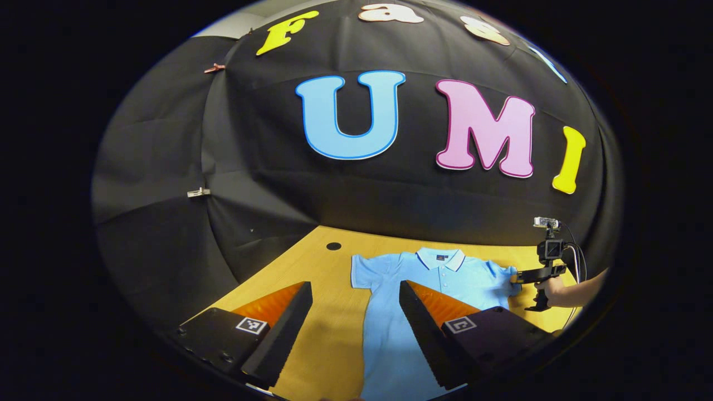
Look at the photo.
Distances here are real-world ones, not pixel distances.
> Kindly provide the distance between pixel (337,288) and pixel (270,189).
0.49 meters
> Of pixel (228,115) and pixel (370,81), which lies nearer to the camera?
pixel (370,81)
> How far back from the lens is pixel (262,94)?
0.49 meters
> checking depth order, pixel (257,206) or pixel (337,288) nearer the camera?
pixel (337,288)
